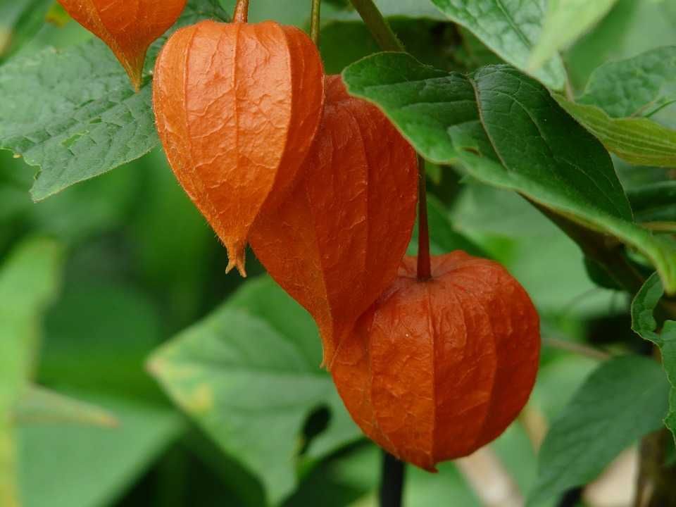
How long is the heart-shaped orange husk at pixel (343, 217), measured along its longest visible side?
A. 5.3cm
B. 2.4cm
A

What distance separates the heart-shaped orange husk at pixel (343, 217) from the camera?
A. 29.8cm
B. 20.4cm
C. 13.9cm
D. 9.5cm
A

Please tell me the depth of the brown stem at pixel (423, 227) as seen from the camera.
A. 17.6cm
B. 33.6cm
B

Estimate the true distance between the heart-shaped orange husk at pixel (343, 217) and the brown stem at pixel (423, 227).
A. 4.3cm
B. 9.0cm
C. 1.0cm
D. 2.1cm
A

